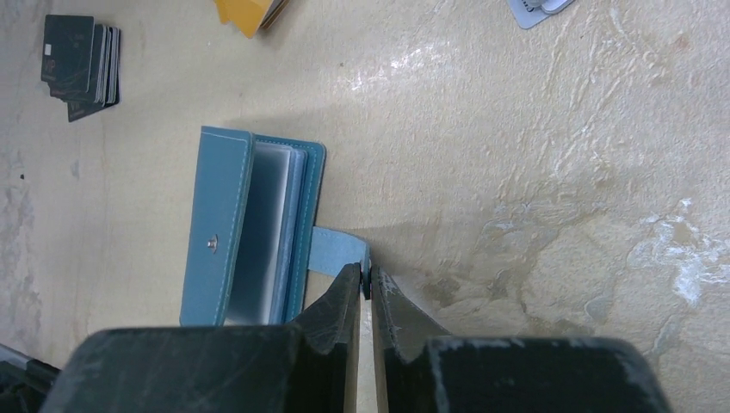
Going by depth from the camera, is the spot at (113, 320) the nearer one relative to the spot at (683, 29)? no
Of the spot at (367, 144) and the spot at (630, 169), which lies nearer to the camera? the spot at (630, 169)
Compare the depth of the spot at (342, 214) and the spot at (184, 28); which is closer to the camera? the spot at (342, 214)
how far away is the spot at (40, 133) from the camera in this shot 34.5cm
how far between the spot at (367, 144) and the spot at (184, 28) 15.7cm
